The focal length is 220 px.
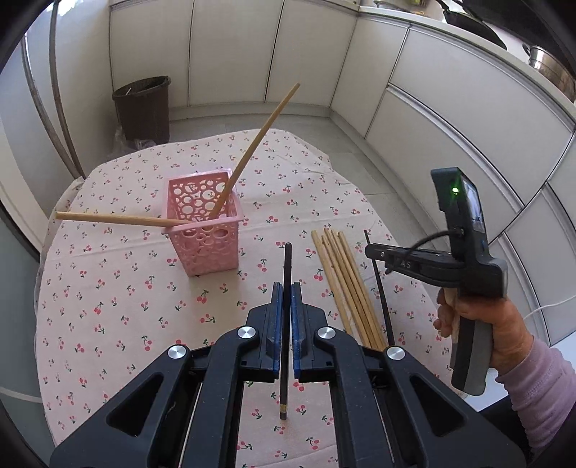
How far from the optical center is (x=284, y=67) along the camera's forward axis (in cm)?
89.4

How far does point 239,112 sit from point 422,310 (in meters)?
1.196

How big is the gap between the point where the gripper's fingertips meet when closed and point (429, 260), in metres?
0.120

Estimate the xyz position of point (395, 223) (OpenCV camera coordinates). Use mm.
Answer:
(410, -46, 780)

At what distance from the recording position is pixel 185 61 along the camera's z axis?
2.306ft

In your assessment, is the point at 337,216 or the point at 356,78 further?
the point at 356,78

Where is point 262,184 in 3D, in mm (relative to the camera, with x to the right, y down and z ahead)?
(-43, -84, 364)

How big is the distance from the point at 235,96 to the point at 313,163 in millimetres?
845

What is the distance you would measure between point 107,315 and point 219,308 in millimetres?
153

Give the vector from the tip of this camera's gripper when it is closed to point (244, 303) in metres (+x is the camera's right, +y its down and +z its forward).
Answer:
(-0.052, 0.046, 0.120)

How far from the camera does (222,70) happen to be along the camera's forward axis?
814 mm

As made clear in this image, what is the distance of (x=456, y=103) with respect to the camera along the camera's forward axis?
471mm

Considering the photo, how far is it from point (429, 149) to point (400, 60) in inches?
16.07

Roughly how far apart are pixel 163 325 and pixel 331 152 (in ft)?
3.264

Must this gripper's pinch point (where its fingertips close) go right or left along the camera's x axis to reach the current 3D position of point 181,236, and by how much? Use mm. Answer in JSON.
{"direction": "left", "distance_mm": 99}

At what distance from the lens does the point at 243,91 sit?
953mm

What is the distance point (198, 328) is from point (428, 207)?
2.727 feet

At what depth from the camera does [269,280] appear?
0.274 m

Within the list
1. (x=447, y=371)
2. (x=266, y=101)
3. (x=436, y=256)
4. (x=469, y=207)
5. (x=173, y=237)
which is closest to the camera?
(x=469, y=207)

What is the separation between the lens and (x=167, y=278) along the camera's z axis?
248 millimetres

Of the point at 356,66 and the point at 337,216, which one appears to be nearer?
the point at 337,216

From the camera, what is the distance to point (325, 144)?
1.030 metres

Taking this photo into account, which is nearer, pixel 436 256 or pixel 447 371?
pixel 436 256

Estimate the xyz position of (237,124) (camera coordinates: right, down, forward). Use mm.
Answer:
(-259, -563, 1009)

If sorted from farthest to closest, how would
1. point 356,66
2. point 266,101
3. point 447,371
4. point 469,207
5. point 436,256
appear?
point 266,101 > point 356,66 > point 447,371 > point 436,256 > point 469,207

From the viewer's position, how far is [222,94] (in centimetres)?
92.5

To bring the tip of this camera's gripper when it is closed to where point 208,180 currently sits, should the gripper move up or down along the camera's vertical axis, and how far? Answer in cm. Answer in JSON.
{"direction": "up", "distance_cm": 9.6}
